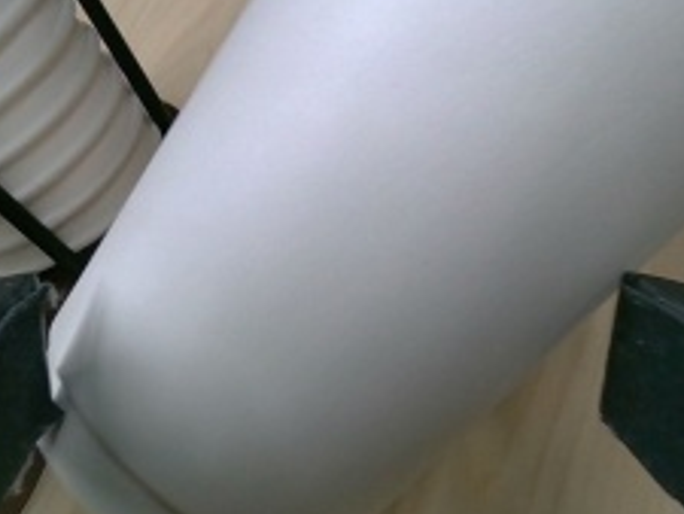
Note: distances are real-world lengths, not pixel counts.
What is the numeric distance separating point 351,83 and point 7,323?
5.5cm

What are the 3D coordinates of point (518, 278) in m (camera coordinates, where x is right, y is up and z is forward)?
(0.021, -0.003, 0.085)

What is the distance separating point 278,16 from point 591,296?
59 mm

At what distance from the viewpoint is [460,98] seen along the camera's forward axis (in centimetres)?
8.7

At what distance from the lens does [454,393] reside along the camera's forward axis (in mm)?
104

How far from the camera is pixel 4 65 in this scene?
176mm

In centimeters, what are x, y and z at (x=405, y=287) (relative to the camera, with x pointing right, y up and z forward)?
(0.8, -0.4, 8.8)

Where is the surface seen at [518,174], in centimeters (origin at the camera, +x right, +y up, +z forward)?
(2.0, 1.0, 8.0)

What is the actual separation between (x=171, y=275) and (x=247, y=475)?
3.4 cm

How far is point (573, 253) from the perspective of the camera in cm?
8.5

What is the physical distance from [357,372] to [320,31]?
0.05m

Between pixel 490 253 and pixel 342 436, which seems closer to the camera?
pixel 490 253

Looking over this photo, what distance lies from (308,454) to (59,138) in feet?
0.45

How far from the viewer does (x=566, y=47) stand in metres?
0.08

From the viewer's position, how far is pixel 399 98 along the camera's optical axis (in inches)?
3.55

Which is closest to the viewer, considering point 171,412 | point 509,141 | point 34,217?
point 509,141

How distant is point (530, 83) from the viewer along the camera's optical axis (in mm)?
78

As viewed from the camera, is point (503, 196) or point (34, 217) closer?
point (503, 196)

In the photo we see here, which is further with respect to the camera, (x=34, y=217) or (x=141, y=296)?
(x=34, y=217)

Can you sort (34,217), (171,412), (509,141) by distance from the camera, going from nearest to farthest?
(509,141)
(171,412)
(34,217)

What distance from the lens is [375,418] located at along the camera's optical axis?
10.4 cm

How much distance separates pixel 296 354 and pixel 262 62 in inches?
1.72

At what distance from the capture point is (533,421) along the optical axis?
15.5cm
